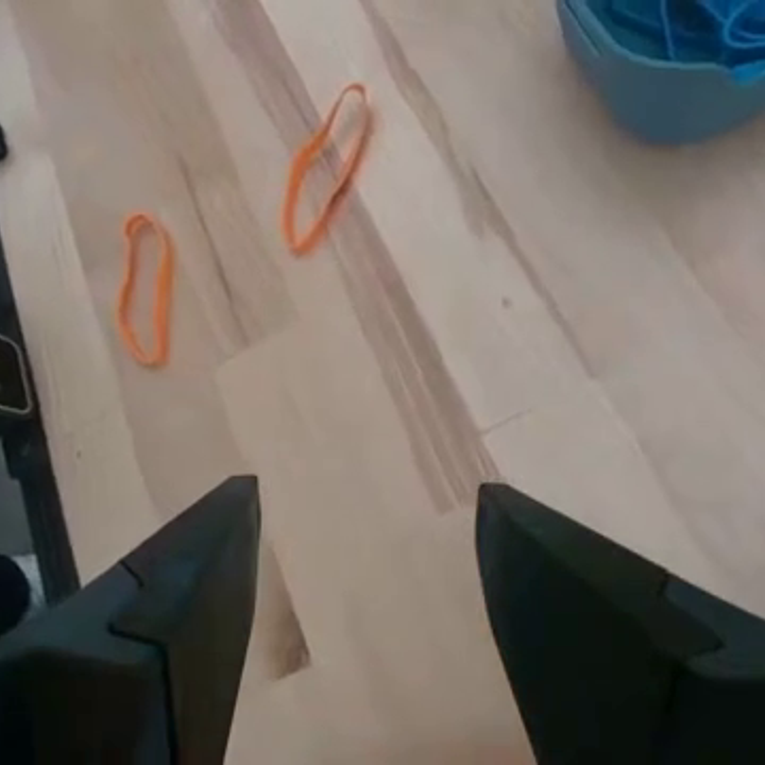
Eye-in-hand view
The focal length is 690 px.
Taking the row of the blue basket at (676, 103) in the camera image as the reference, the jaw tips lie below it.
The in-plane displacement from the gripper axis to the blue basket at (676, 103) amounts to 11.3 cm to the right and 6.4 cm up.
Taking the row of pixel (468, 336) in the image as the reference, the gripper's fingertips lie below it.
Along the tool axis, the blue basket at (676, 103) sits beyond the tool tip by 15.5 cm.
